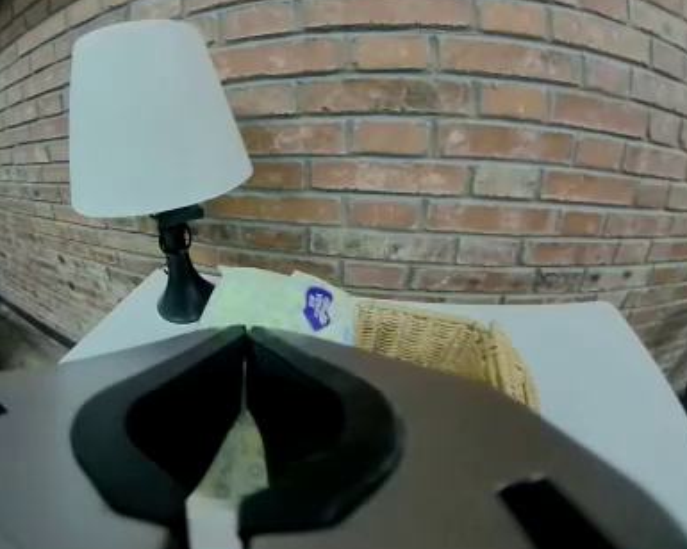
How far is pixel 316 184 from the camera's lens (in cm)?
40.6

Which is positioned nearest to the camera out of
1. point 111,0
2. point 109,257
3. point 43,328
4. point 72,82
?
point 72,82

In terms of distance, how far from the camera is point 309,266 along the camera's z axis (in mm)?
498

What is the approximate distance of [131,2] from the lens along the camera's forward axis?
0.647 ft

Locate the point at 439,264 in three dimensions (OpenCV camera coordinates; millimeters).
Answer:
(166, -13, 488)

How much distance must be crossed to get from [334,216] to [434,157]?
0.18 m

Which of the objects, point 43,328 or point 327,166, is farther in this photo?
point 43,328

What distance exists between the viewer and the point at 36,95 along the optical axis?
25.8 centimetres

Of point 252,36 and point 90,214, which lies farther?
point 252,36

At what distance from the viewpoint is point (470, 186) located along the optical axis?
1.329 ft

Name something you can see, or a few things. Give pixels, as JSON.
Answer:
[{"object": "pack", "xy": [268, 298]}]

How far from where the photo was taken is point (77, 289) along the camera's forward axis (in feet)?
2.11

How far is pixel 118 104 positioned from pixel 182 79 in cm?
6.1

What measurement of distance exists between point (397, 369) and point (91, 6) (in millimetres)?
671

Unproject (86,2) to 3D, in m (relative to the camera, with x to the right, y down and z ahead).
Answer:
(-0.436, -0.483, 0.170)

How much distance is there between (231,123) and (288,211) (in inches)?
8.56

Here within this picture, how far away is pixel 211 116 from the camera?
0.19 meters

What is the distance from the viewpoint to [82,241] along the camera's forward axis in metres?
0.51
